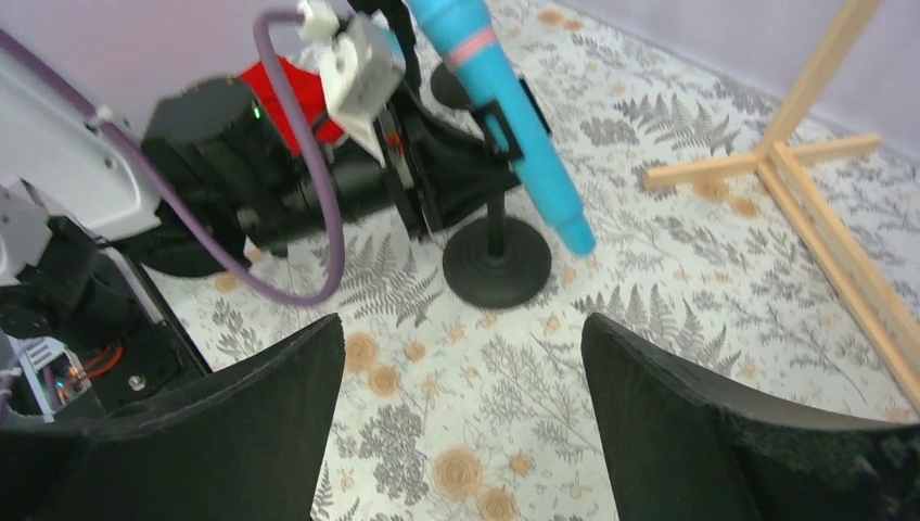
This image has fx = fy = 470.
To center on the black round-based stand seen at (x=496, y=252), the arm must translate right.
Along where the gripper points, the separation between its tips and the black round-based stand seen at (x=496, y=252) is 23 cm.
